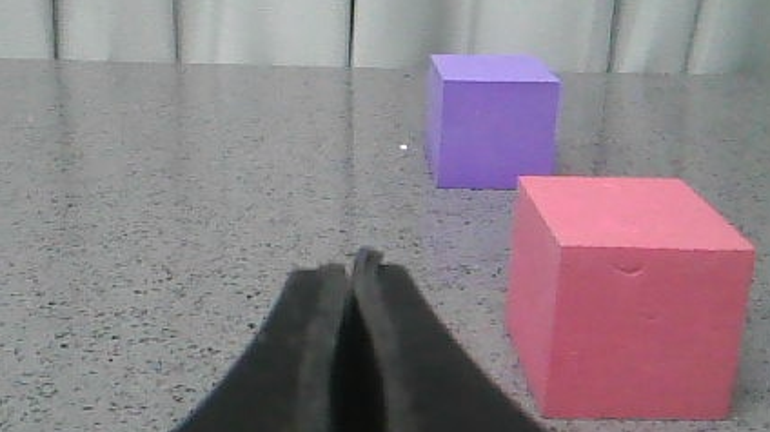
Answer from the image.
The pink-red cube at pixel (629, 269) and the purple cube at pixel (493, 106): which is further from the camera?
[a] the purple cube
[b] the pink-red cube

[a]

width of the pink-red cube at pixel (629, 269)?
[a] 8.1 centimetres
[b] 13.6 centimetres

[a]

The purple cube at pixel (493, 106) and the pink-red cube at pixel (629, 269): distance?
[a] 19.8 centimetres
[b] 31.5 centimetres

[a]

